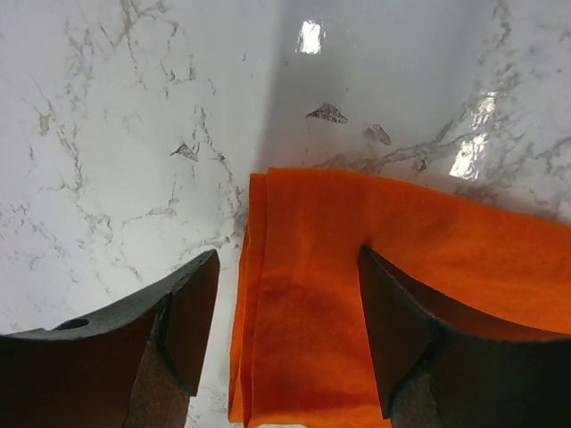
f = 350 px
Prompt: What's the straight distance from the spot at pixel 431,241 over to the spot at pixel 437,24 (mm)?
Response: 74

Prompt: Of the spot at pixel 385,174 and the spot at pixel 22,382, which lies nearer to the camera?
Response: spot at pixel 22,382

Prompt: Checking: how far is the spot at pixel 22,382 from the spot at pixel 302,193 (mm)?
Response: 99

